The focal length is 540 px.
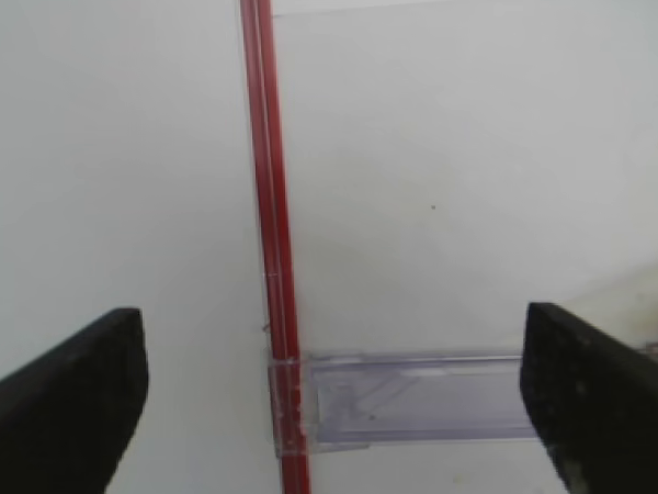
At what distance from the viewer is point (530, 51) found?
7.05 inches

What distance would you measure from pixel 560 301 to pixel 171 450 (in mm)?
166

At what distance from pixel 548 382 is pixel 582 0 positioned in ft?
0.433

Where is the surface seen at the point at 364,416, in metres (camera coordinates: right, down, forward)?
(0.014, 0.067, 0.219)

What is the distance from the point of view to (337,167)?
0.633ft

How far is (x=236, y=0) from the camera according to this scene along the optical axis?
7.10 inches

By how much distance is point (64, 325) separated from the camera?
0.216 m

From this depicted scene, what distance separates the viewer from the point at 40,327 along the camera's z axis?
0.217m

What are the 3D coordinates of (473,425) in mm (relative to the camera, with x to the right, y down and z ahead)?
(57, 70, 217)

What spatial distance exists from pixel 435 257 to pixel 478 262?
0.052 ft

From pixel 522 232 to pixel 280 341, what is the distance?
100mm

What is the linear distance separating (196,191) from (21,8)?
8.7cm

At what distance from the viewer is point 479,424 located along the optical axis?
21.6cm

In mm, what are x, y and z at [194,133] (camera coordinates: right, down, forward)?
(-49, -41, 193)

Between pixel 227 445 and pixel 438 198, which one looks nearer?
pixel 438 198

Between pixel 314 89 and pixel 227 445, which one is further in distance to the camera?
pixel 227 445

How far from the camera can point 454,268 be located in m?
0.200

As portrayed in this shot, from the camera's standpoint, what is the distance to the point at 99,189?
0.658ft

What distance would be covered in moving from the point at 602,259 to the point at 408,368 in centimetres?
8.2

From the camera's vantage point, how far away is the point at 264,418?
0.728 ft

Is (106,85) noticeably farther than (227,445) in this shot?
No
